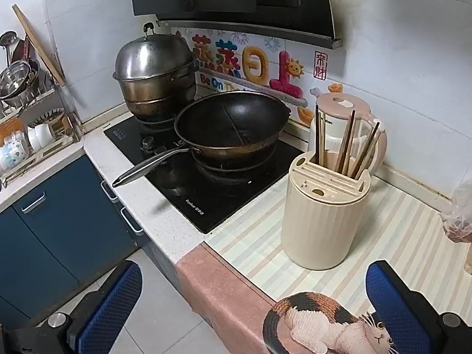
the beige utensil holder @ 325,204 est. width ... 0.140 metres
the beige utensil holder @ 325,204 range from camera ... 0.410 metres
